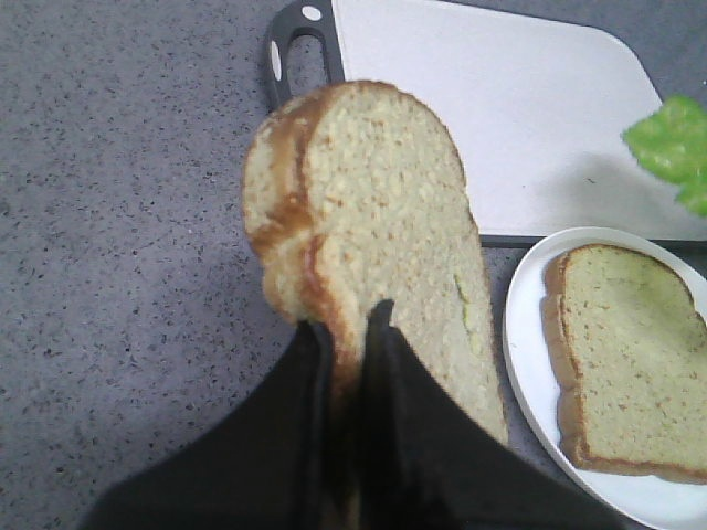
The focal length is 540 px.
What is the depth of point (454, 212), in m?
0.166
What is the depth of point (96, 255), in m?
0.280
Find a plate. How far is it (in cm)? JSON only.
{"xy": [661, 505], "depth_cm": 29.3}
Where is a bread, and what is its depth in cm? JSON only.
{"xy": [624, 328], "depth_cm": 33.0}
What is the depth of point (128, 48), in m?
0.358
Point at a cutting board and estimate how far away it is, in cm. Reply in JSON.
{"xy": [536, 96], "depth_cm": 45.2}
